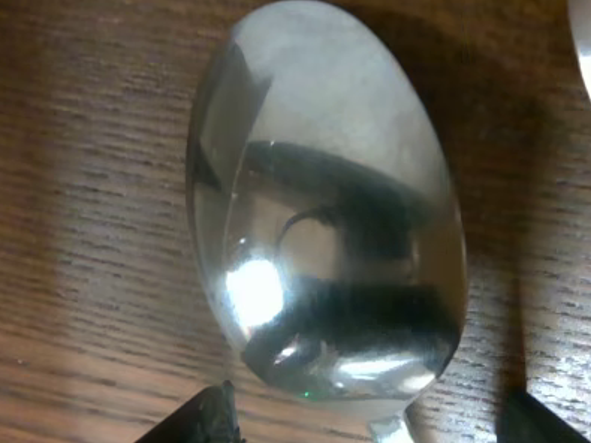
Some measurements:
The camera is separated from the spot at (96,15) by 8.3 centimetres.
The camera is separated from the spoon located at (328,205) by 7.3 centimetres.
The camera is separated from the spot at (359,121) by 7.0 centimetres.
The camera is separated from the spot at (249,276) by 7.9 centimetres.
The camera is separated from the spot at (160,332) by 10.4 centimetres.
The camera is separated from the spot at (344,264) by 7.4 centimetres.
